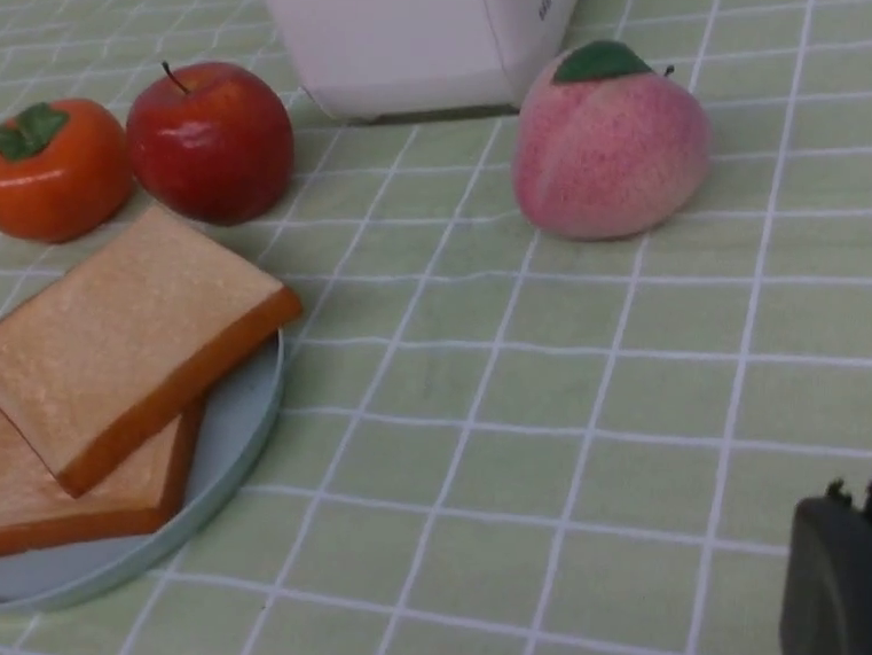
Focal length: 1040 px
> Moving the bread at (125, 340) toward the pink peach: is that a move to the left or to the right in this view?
right
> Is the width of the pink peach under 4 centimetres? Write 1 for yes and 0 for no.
0
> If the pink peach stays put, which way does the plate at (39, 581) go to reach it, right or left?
right
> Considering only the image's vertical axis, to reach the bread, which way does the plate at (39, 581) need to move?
up
